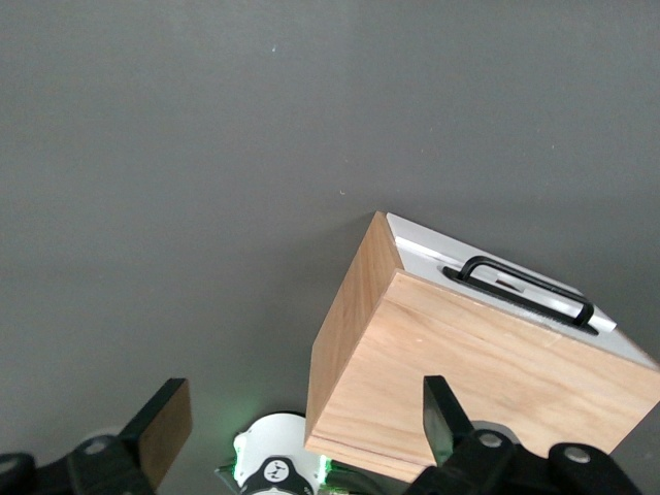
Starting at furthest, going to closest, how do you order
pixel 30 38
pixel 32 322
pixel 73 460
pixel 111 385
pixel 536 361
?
pixel 111 385 → pixel 32 322 → pixel 30 38 → pixel 536 361 → pixel 73 460

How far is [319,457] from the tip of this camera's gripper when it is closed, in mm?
609

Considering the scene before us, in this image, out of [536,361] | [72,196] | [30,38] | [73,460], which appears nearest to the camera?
[73,460]

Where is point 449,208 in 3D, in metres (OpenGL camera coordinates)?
(0.167, 0.062, -0.577)

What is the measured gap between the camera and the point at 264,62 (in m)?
0.506

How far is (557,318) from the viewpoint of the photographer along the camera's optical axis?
0.459 m

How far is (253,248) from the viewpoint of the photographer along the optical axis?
1.975 feet

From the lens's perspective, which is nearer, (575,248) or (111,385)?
(575,248)

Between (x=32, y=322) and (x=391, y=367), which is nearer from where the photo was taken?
(x=391, y=367)

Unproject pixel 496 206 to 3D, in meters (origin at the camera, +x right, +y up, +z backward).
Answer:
(0.236, 0.065, -0.576)

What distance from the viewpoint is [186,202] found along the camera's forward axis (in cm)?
57.6

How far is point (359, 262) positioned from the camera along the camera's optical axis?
56.7 centimetres

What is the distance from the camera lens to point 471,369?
0.429m

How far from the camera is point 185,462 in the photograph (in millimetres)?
773

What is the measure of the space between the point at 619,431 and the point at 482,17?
520 millimetres

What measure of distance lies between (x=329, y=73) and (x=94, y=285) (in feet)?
1.579

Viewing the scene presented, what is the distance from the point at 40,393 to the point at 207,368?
0.313m

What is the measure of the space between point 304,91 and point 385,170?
5.93 inches

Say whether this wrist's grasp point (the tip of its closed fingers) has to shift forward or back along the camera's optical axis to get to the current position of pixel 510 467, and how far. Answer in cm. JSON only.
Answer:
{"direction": "back", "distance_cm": 6.7}

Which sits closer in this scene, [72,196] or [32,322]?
[72,196]

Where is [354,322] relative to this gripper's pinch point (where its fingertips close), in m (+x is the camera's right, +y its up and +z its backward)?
(0.035, -0.020, -0.302)

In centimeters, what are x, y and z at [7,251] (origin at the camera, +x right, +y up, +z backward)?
(-49.8, 0.1, -60.6)

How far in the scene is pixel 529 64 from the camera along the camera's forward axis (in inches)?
19.93

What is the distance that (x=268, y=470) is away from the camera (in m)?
0.630

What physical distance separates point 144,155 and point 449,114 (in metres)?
0.418

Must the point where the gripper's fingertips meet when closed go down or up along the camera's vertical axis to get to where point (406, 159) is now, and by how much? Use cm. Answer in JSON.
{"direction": "up", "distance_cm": 19.0}

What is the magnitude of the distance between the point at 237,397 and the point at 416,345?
422 mm
